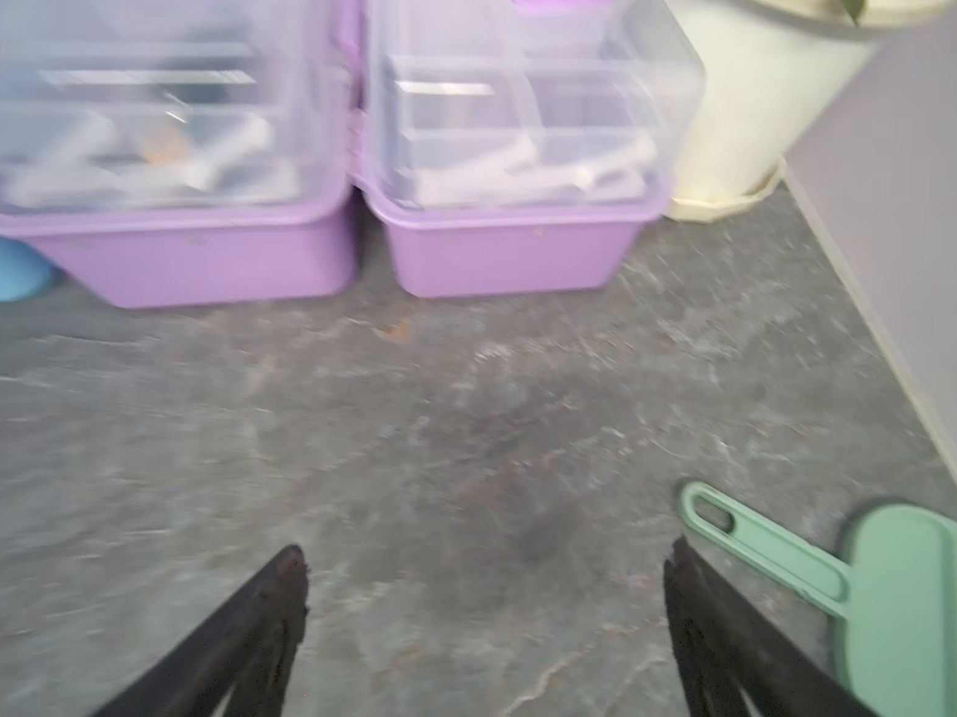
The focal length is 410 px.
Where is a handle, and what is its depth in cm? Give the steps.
Pixel: (759, 541)
Edges: (755, 568), (781, 527)
Apparent span = sqrt((781 - 755)^2 + (568 - 527)^2) = 49 px
Actual span: about 2.3 cm
Depth = focal length * actual span / apparent span = 410 * 2.3 / 49 = 19.2 cm
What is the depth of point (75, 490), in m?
0.197
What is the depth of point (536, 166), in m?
0.196
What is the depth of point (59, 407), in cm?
21.5
